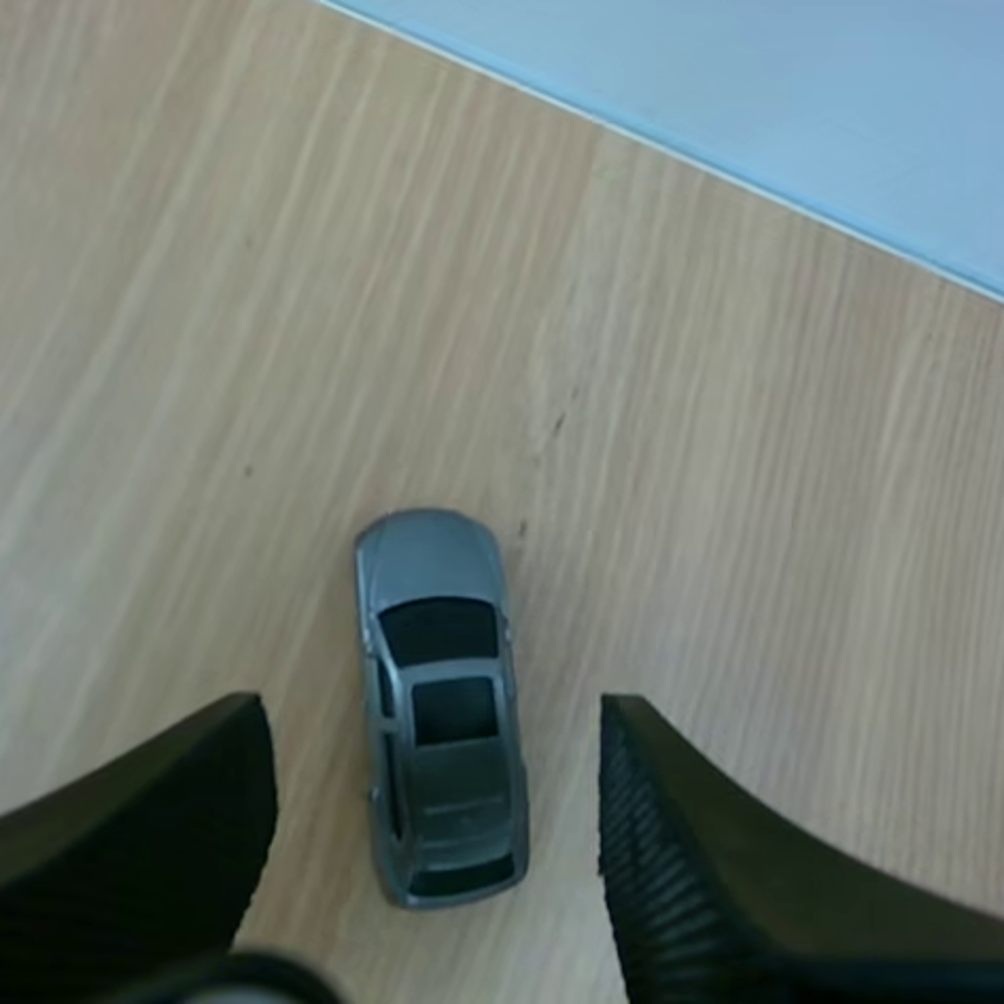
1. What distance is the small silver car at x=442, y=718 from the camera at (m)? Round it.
0.13 meters.
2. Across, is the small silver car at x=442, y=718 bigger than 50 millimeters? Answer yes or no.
No.
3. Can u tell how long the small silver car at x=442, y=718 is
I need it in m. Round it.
0.07 meters.
